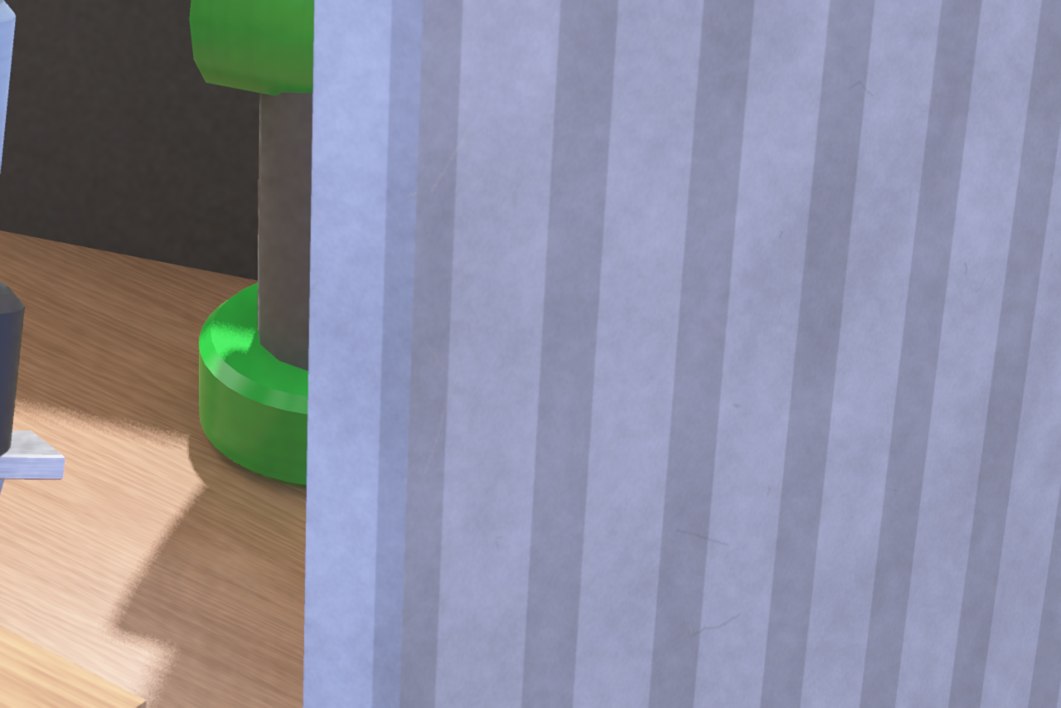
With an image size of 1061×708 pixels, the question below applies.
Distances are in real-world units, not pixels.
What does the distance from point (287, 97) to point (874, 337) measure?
0.454 m

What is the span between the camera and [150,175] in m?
1.255

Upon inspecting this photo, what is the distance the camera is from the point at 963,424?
72.4cm

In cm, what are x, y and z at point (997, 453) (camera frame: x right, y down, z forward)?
(9.8, 2.1, 74.5)

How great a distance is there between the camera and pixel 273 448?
1140 mm

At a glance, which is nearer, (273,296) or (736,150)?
(736,150)

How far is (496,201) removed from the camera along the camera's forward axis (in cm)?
54.3

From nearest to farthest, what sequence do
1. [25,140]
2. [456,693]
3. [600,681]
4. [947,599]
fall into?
[456,693] < [600,681] < [947,599] < [25,140]

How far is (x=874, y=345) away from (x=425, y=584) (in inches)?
5.62

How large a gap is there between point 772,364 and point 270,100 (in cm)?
48.8

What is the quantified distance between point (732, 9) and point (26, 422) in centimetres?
63.0

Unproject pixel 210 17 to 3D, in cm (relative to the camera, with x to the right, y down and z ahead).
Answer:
(-9.8, -10.3, 108.2)

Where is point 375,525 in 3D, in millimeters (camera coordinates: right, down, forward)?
(-25, 27, 558)

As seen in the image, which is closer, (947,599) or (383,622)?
(383,622)

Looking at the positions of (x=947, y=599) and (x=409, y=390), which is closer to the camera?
(x=409, y=390)

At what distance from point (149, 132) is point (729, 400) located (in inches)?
25.30

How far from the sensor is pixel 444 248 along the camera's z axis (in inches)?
21.08

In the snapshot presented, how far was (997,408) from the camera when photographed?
0.736 meters

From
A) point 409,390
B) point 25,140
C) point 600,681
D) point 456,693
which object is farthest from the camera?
point 25,140

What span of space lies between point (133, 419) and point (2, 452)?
0.378 m

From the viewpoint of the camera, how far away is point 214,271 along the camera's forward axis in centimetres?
126.7

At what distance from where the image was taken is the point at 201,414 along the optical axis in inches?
46.05

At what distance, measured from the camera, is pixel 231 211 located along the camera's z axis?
1.252m
